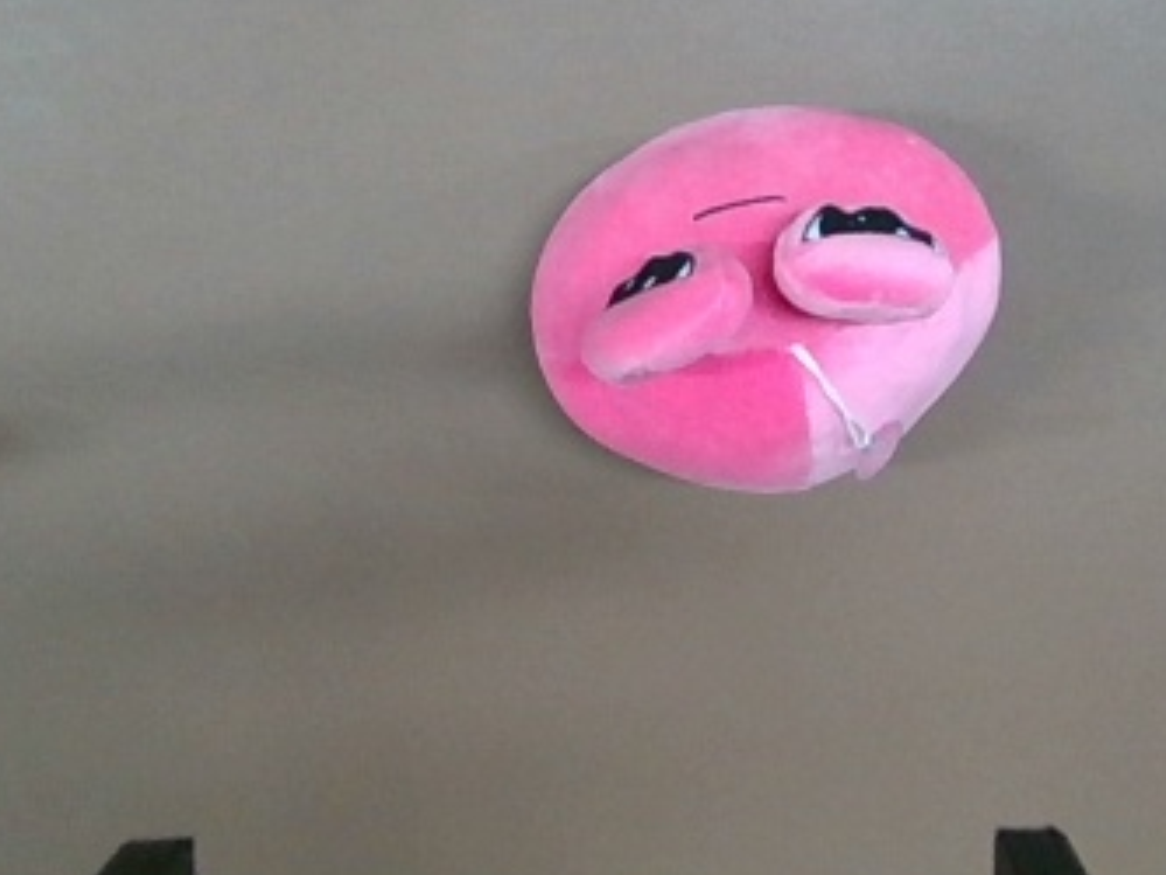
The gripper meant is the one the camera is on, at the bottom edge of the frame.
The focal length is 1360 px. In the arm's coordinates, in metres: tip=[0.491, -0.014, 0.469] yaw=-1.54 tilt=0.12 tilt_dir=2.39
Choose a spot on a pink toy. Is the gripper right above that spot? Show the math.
Pink toy: pixel (768, 288)
Going straight down, the gripper lands at: (724, 353)
Gap right in the image ≈ 0.016 m
Gap up in the image ≈ 0.025 m
Image right, in the arm's axes = (cos(yaw), sin(yaw)) = (cos(-1.54), sin(-1.54)) = (0.031, -1.000)
Image up, in the arm's axes = (-sin(yaw), cos(yaw)) = (1.000, 0.031)
Move = gap right · image right + gap up · image up = 0.016 · (0.031, -1.000) + 0.025 · (1.000, 0.031) = (0.025, -0.015) m
Target = tip + move = (0.491, -0.014) + (0.025, -0.015) = (0.516, -0.029) m
Length of the move = √(0.025² + (-0.015)²) = 0.029 m
Lined up (within 0.02 m)? 0.029 ≥ 0.02, so no
